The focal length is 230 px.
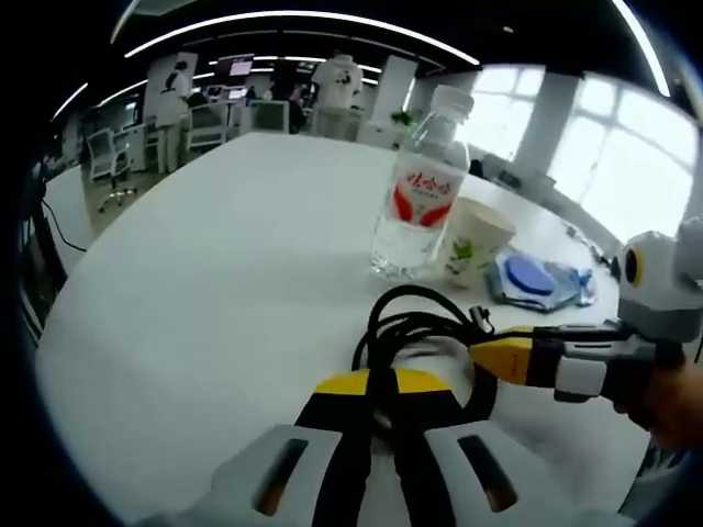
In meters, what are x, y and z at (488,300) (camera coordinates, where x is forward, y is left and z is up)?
(0.238, -0.126, -0.033)

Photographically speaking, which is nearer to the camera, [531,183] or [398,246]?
[398,246]

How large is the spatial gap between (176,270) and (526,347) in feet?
0.91

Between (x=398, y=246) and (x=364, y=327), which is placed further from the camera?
(x=398, y=246)

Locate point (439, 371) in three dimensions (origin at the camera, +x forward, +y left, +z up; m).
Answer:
(0.153, -0.047, -0.073)

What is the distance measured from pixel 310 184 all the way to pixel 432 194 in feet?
0.89

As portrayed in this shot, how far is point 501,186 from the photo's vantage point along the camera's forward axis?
211.1 centimetres

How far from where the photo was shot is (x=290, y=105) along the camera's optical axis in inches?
62.47

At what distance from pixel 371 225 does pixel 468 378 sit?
218 millimetres

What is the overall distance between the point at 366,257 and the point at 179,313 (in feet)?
0.61

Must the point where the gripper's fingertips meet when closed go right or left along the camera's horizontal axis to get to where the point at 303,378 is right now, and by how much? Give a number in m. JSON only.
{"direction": "left", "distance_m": 0.041}

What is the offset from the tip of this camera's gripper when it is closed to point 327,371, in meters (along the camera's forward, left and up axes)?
(0.011, 0.027, -0.013)

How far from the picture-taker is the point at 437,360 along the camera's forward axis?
16.0 centimetres

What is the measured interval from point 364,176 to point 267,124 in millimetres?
1907

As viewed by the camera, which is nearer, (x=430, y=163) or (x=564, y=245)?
(x=430, y=163)

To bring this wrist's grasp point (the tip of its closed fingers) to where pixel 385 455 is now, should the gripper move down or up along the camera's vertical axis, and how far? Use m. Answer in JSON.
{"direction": "down", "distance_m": 0.052}

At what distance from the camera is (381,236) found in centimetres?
20.0

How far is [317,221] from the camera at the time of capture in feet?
0.91

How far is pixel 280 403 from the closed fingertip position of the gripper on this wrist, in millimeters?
59

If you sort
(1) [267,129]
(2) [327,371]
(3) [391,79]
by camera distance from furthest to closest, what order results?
(3) [391,79] → (1) [267,129] → (2) [327,371]

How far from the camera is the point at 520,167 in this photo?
8.072 ft

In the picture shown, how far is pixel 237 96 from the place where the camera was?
2028 mm

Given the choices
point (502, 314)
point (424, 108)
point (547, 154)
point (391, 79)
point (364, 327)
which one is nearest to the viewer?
point (364, 327)

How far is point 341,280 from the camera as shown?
0.20 m

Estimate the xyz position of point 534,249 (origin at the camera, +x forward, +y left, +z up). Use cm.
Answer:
(43.5, -35.8, 4.8)

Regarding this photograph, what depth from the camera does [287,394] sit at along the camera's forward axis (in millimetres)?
115

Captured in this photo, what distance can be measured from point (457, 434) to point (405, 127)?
3690 mm
